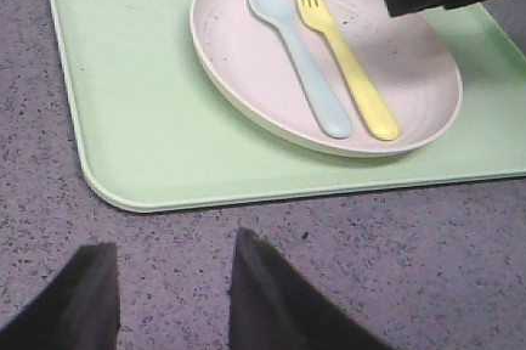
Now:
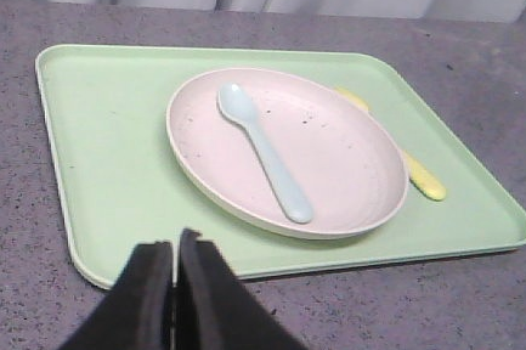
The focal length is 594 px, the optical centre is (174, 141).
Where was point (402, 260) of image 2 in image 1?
[449, 181]
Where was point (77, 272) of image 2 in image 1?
[88, 188]
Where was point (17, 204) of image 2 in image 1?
[22, 110]
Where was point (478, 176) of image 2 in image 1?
out of view
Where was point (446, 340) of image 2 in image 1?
[492, 270]
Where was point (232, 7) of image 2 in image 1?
out of view
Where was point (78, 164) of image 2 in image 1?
[89, 66]
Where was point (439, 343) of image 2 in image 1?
[484, 272]
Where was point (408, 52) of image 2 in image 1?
out of view
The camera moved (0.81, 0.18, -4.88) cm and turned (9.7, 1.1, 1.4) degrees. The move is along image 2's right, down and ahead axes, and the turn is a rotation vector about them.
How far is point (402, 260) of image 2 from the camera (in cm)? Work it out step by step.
In image 1: (449, 181)
Lens distortion: small
With the camera's turn undone = (449, 181) rotated by (-9.7, -1.1, -1.4) degrees = (444, 277)
Disparity in x = 444 − 402 = 42 px
Pixels from centre = 444 − 174 = 270 px
Depth = (focal length × move right − pixels from centre × move ahead) / disparity = (594 × 0.81 − 270 × (-4.88)) / 42 = (481.14 − (-1317.6)) / 42 = 1798.74 / 42 = 42.8 cm
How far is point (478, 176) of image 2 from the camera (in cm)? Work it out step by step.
In image 1: out of view, so can't triangulate
Estimated depth ≈ 53.5 cm
